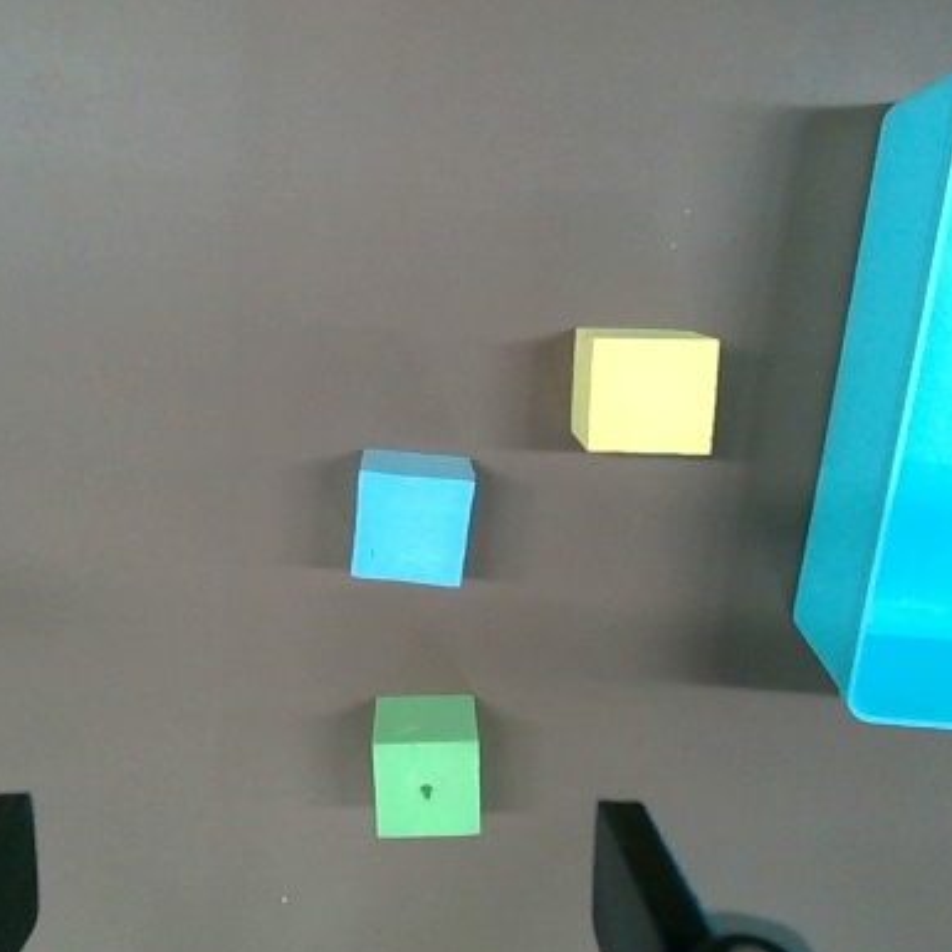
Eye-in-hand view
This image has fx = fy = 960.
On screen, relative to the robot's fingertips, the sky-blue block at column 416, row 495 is higher.
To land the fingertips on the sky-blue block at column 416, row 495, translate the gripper 1.2 inches to the right, 0.3 inches up and 13.7 inches forward.
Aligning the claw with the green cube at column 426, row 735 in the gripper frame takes 1.4 inches to the right and 5.3 inches down.
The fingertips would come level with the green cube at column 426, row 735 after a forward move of 14.5 inches.
